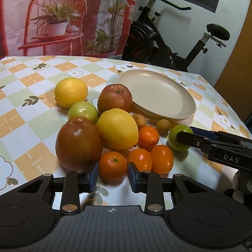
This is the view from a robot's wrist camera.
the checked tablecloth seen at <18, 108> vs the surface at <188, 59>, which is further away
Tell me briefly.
Farther: the surface at <188, 59>
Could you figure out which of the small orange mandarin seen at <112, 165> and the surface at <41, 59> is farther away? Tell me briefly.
Farther: the surface at <41, 59>
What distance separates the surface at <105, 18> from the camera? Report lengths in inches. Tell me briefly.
Depth: 34.0 in.
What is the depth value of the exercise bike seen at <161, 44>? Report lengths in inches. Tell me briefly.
It's roughly 44.4 in from the lens.
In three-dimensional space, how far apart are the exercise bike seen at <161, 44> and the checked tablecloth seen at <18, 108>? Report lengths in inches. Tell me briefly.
About 49.6 in.
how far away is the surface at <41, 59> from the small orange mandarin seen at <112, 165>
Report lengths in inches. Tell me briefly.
Roughly 17.2 in in a straight line.
